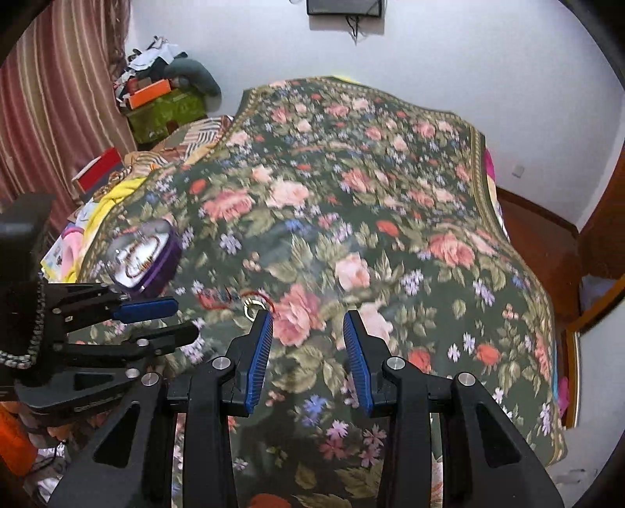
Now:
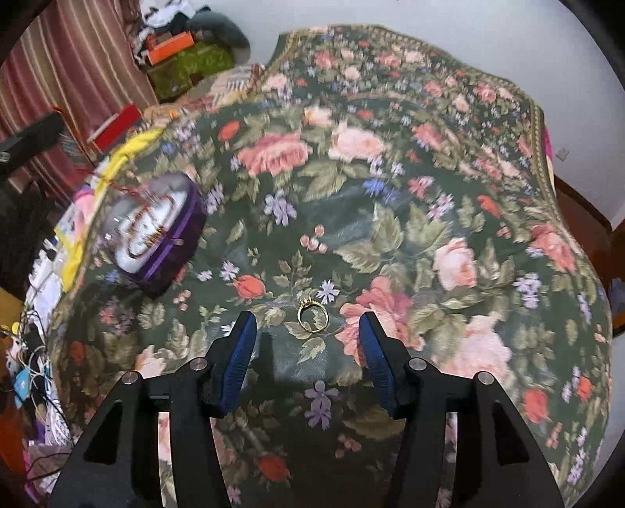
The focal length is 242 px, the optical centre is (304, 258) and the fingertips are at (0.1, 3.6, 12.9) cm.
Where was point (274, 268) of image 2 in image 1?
[225, 283]
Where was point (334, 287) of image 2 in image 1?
[266, 292]
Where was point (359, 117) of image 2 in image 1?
[295, 171]
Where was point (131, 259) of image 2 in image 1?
[128, 279]
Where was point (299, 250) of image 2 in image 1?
[242, 270]
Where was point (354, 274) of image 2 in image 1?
[279, 283]
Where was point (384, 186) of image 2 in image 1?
[300, 223]
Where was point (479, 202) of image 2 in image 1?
[377, 227]
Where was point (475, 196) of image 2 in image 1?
[375, 222]
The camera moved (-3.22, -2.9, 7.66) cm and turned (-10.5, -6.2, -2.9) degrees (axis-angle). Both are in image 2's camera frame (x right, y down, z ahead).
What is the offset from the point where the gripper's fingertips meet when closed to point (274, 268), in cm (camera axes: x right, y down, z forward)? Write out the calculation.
In image 1: (225, 283)
Lens distortion: small
Without the rotation = (225, 283) rotated by (10.5, 6.2, 2.9) degrees = (253, 235)
Parallax in y = 235 − 268 = -33 px
Pixels from centre = 235 − 258 = -23 px
Depth = (focal length × move down − pixels from centre × move ahead) ÷ parallax = (242 × (-2.9) − (-23) × 7.66) ÷ (-33) = (-701.8 − (-176.18)) ÷ (-33) = -525.62 ÷ (-33) = 15.9 cm
Right of the camera = (x − centre x) × depth ÷ focal length = (274 − 304) × 15.9 ÷ 242 = -2.0 cm
Down from the camera = (y − centre y) × depth ÷ focal length = (268 − 258) × 15.9 ÷ 242 = 0.7 cm
From the fingertips = (right, down, depth) − fingertips = (-2.0, 0.7, 15.9) − (0.1, 3.6, 12.9) = (-2.1, -2.9, 3.0) cm
Is that point where the fingertips would close? no
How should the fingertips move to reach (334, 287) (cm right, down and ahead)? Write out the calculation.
In image 1: (266, 292)
Lens distortion: small
Without the rotation = (266, 292) rotated by (10.5, 6.2, 2.9) degrees = (292, 246)
Parallax in x = 292 − 334 = -42 px
Pixels from centre = 292 − 304 = -12 px
Depth = (focal length × move right − pixels from centre × move ahead) ÷ parallax = (242 × (-3.22) − (-12) × 7.66) ÷ (-42) = (-779.24 − (-91.92)) ÷ (-42) = -687.32 ÷ (-42) = 16.4 cm
Right of the camera = (x − centre x) × depth ÷ focal length = (334 − 304) × 16.4 ÷ 242 = 2.0 cm
Down from the camera = (y − centre y) × depth ÷ focal length = (287 − 258) × 16.4 ÷ 242 = 2.0 cm
From the fingertips = (right, down, depth) − fingertips = (2.0, 2.0, 16.4) − (0.1, 3.6, 12.9) = (1.9, -1.6, 3.5) cm
Is that point where the fingertips would close? no
